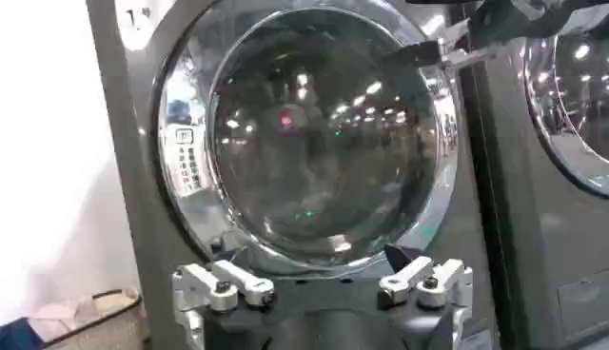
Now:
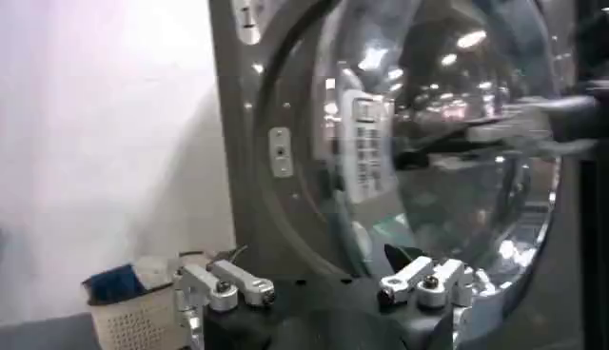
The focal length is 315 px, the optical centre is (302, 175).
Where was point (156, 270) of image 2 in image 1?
[60, 319]
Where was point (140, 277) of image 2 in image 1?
[38, 330]
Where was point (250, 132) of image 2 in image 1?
[144, 142]
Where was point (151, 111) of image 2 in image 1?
[52, 137]
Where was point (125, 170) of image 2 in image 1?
[19, 206]
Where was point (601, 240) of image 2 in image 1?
[498, 224]
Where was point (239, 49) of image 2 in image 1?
[125, 54]
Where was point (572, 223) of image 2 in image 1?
[473, 211]
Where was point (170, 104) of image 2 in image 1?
[76, 128]
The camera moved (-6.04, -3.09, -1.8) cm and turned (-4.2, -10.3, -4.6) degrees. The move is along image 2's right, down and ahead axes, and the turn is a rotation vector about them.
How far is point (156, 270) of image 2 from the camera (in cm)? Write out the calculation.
In image 1: (60, 319)
Lens distortion: small
Without the rotation = (60, 319) rotated by (4.2, 10.3, 4.6) degrees = (137, 263)
Parallax in x = 137 - 156 = -19 px
Pixels from centre = 137 - 302 = -165 px
Depth = (focal length * move right - pixels from centre * move ahead) / parallax = (315 * (-6.04) - (-165) * (-1.8)) / (-19) = (-1902.6 - 297) / (-19) = -2199.6 / (-19) = 115.8 cm
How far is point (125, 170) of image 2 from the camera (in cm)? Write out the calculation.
In image 1: (19, 206)
Lens distortion: small
Without the rotation = (19, 206) rotated by (4.2, 10.3, 4.6) degrees = (108, 163)
Parallax in x = 108 - 125 = -17 px
Pixels from centre = 108 - 302 = -194 px
Depth = (focal length * move right - pixels from centre * move ahead) / parallax = (315 * (-6.04) - (-194) * (-1.8)) / (-17) = (-1902.6 - 349.2) / (-17) = -2251.8 / (-17) = 132.5 cm
